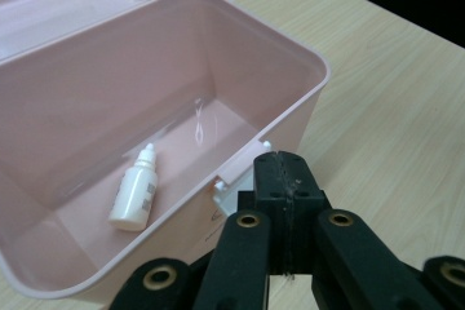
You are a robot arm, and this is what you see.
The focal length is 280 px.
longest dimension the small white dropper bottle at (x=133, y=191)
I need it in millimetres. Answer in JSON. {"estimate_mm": 84}
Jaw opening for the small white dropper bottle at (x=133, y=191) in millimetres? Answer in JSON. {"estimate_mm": 30}
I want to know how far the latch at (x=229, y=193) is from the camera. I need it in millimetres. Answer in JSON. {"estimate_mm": 142}
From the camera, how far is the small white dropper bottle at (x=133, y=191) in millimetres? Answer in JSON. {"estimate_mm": 239}
